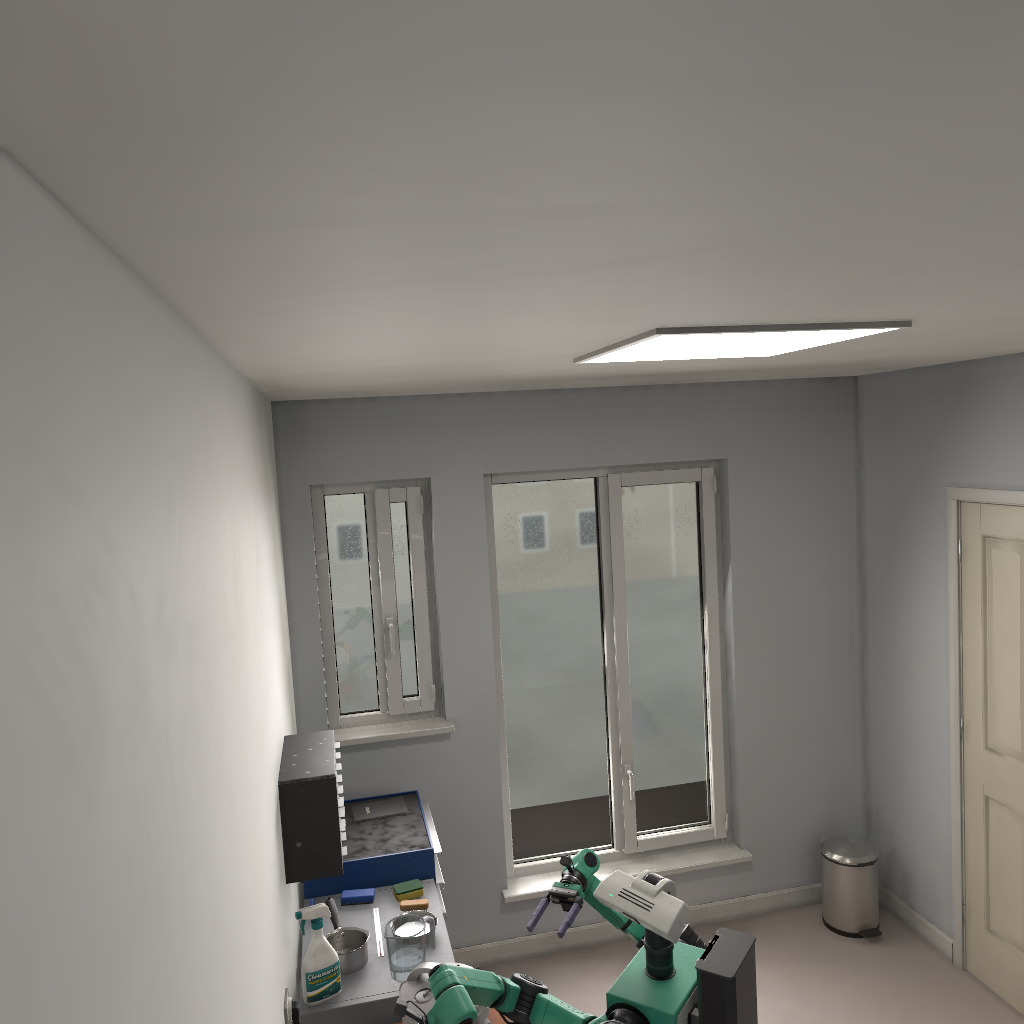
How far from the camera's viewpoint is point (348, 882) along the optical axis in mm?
2993

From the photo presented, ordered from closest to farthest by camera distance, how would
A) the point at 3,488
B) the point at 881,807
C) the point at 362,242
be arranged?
the point at 3,488, the point at 362,242, the point at 881,807

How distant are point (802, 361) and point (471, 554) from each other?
1.56 metres

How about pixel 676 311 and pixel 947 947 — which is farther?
pixel 947 947

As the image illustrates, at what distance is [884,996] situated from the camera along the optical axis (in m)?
3.47

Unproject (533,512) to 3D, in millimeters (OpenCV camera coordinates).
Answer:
(140, 3, 5552)

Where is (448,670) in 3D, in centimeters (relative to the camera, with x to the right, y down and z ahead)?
(-27.6, 68.8, 370.2)

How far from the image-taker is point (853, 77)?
0.53 metres

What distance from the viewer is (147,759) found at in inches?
34.01

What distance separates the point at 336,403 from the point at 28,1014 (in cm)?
313.4

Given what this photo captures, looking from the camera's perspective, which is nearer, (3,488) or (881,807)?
(3,488)

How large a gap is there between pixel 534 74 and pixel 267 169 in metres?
0.24

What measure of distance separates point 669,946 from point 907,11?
1871mm

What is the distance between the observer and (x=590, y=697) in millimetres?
5726

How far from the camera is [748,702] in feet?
13.20

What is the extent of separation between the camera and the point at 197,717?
1.18m

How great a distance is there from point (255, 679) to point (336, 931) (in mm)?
1078

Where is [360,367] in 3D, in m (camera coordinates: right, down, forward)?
(-0.400, -0.381, 2.250)

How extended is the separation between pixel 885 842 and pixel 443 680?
2281 mm

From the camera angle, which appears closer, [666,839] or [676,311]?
[676,311]

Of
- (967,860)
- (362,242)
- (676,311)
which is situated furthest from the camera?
(967,860)

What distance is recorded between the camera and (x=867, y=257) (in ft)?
3.69

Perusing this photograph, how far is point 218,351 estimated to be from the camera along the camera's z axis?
1.74m
